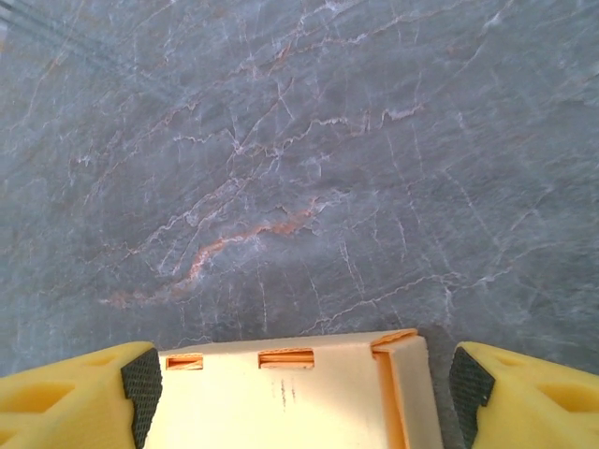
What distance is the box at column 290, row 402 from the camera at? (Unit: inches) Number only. 4.4
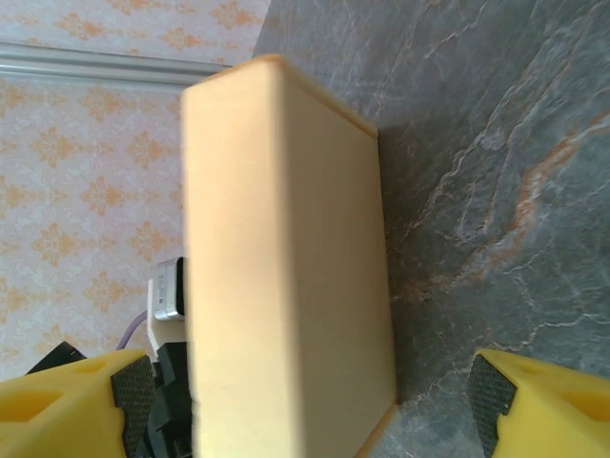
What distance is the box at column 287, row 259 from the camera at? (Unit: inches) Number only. 5.1
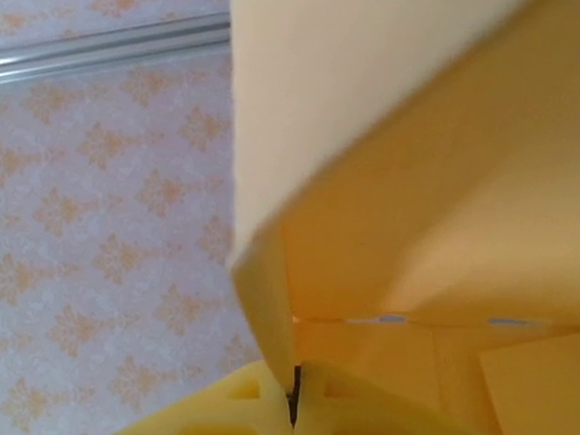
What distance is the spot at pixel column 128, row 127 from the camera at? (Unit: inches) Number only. 26.9
